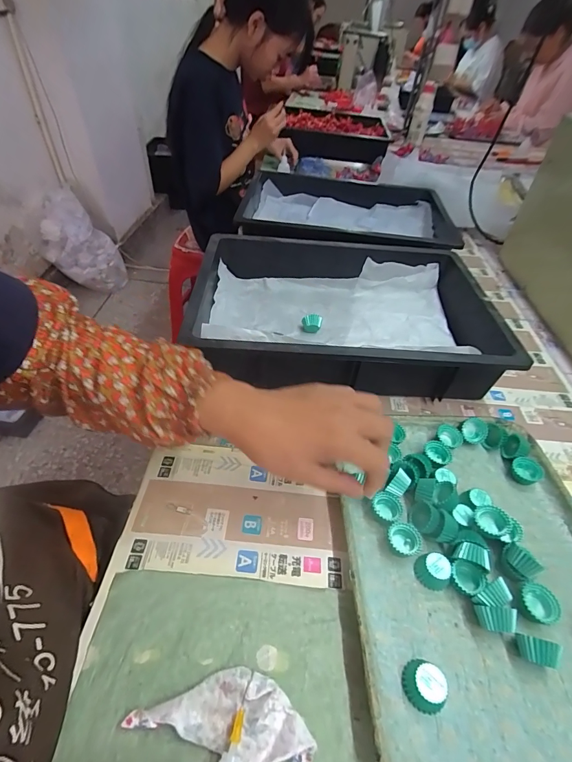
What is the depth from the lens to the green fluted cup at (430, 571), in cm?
33.8
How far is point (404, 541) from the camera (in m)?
0.352
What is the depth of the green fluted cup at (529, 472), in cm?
42.8
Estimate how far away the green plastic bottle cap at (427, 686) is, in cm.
27.9
